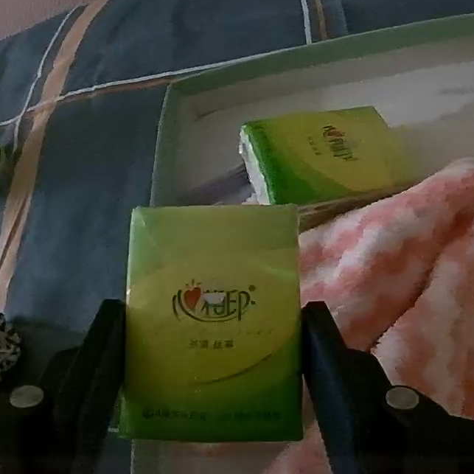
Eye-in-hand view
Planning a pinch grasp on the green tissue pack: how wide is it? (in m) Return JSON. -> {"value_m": 0.043}
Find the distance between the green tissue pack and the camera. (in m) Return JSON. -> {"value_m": 0.107}
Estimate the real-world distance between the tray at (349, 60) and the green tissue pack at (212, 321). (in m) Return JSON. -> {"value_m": 0.167}
